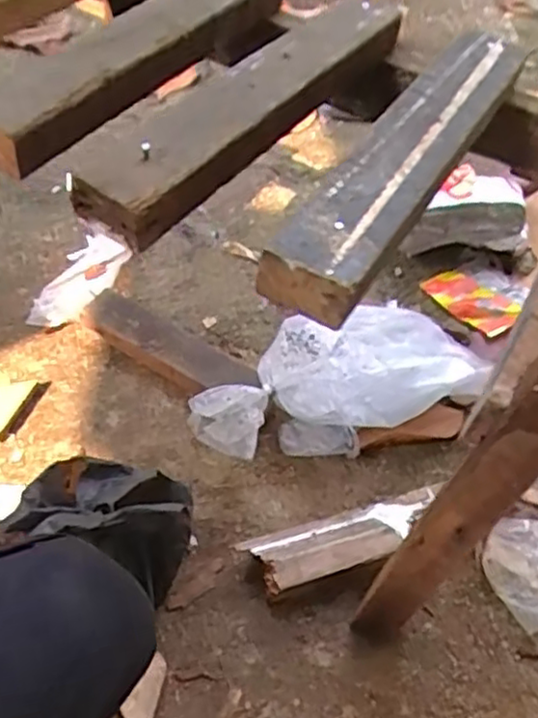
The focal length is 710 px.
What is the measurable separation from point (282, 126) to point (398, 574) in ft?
1.233

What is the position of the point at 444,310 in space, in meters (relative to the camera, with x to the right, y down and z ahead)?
(0.268, -0.074, 1.089)

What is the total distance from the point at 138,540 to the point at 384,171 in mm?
388

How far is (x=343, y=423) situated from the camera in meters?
0.804

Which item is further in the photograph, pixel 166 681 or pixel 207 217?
pixel 207 217

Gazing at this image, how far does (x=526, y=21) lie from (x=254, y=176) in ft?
3.886

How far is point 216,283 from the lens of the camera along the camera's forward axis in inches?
41.09

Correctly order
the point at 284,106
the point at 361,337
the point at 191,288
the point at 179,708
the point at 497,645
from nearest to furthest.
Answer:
the point at 284,106 < the point at 179,708 < the point at 497,645 < the point at 361,337 < the point at 191,288

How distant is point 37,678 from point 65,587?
0.055 m

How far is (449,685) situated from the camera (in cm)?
69.0

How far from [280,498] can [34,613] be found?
16.93 inches

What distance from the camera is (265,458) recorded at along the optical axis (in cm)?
84.0

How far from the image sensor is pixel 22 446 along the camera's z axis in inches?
31.41

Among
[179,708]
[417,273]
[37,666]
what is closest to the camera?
[37,666]

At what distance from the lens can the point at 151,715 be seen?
0.621m

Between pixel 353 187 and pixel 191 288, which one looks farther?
pixel 191 288

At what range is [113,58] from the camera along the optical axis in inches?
21.09

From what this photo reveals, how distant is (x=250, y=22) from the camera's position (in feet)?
2.192

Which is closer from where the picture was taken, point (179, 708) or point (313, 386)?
point (179, 708)

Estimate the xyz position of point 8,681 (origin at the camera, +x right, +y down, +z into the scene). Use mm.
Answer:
(-143, 177, 379)

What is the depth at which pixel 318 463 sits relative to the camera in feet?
2.759

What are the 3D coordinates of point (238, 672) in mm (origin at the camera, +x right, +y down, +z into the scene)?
(-29, 299, 669)

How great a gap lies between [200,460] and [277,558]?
0.539 feet
